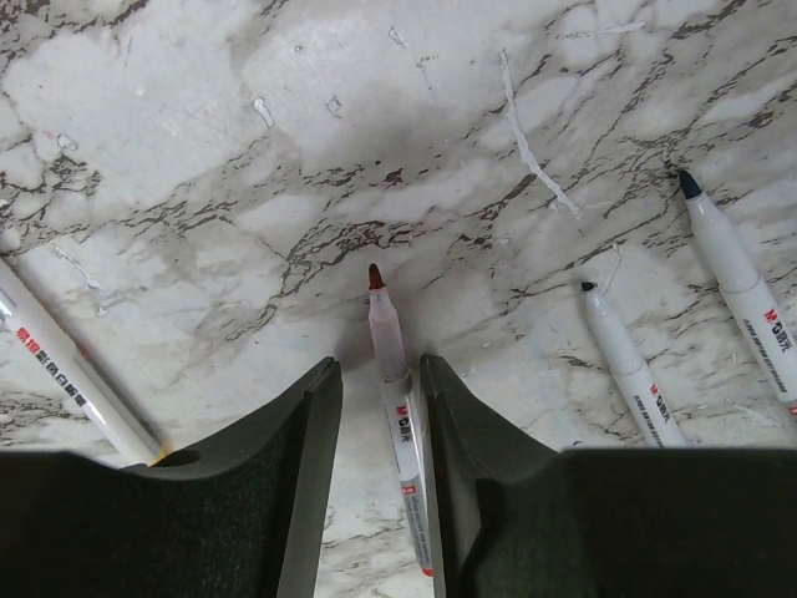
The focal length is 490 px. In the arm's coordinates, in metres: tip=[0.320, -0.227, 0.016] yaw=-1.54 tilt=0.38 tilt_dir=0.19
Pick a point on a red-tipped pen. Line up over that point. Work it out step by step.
Red-tipped pen: at (375, 279)
Where the gripper would land: (379, 366)
Error right in the picture ≈ 0.000 m
Error up in the picture ≈ 0.029 m
Picture right, in the arm's axes = (cos(yaw), sin(yaw)) = (cos(-1.54), sin(-1.54)) = (0.031, -1.000)
Picture up, in the arm's axes = (-sin(yaw), cos(yaw)) = (1.000, 0.031)
Move = error right × picture right + error up × picture up = 0.000 × (0.031, -1.000) + 0.029 × (1.000, 0.031) = (0.029, 0.001) m
Goal = tip + move = (0.320, -0.227) + (0.029, 0.001) = (0.349, -0.226) m
Length of the move = √(0.029² + 0.001²) = 0.029 m
Lined up to begin with (within 0.02 m)? 0.029 ≥ 0.02, so no
